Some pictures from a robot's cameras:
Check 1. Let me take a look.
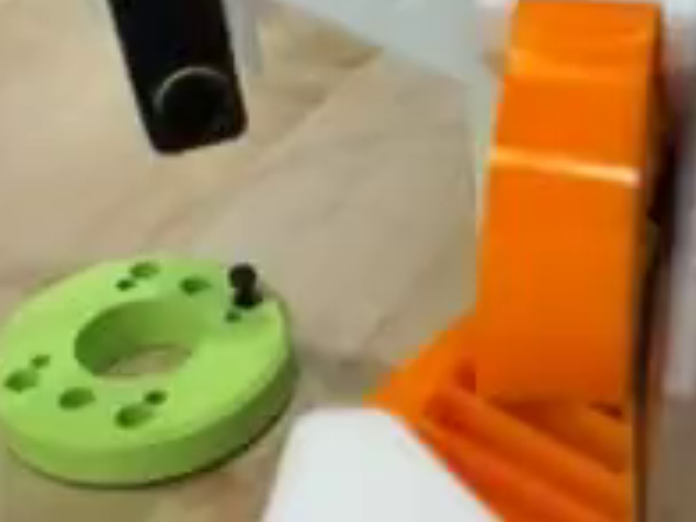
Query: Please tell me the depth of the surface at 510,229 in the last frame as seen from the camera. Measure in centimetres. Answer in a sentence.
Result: Seen from the camera, the surface at 510,229 in the last frame lies at a depth of 15.4 cm.
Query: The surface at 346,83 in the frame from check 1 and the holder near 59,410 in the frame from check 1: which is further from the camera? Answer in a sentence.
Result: Comparing how far the surface at 346,83 in the frame from check 1 and the holder near 59,410 in the frame from check 1 are from the camera, the farther is the surface at 346,83 in the frame from check 1.
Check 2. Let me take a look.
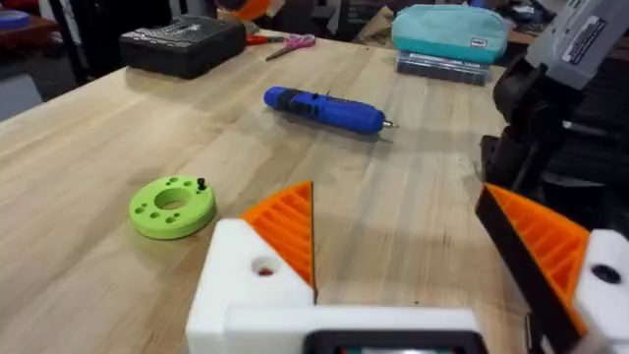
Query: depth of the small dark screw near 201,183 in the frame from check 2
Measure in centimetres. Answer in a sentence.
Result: By my estimate, the small dark screw near 201,183 in the frame from check 2 is 40.6 cm from the camera.
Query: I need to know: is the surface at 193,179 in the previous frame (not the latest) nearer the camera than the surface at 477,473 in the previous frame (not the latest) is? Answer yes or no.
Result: No.
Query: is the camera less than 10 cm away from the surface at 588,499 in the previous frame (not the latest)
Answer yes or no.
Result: No.
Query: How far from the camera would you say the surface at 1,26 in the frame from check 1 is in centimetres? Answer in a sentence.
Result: Relative to the camera, the surface at 1,26 in the frame from check 1 sits at a depth of 64.3 cm.
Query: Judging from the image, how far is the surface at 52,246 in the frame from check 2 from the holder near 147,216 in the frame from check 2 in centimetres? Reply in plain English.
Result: Straight-line distance, the surface at 52,246 in the frame from check 2 to the holder near 147,216 in the frame from check 2: 9.6 cm.
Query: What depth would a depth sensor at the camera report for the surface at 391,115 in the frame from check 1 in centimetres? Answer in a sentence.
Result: The distance between the camera and the surface at 391,115 in the frame from check 1 comes out to 55.7 cm.
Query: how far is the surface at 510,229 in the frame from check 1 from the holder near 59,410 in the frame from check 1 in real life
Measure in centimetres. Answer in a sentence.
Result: The actual distance between the holder near 59,410 in the frame from check 1 and the surface at 510,229 in the frame from check 1 is close to 26.6 cm.
